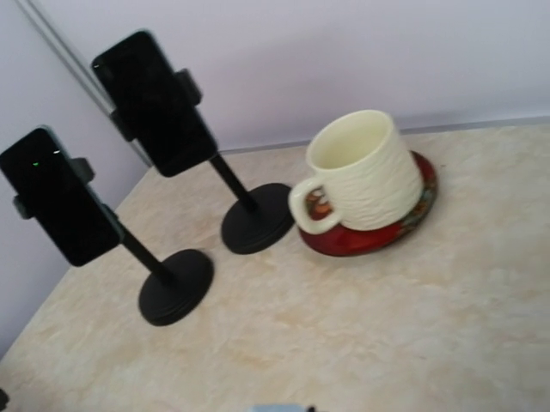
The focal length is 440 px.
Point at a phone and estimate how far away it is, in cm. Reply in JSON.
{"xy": [134, 72], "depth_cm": 39.6}
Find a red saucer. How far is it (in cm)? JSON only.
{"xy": [342, 240], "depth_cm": 44.3}
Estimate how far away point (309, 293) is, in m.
0.435
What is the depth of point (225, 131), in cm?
76.4
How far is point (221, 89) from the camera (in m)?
0.687
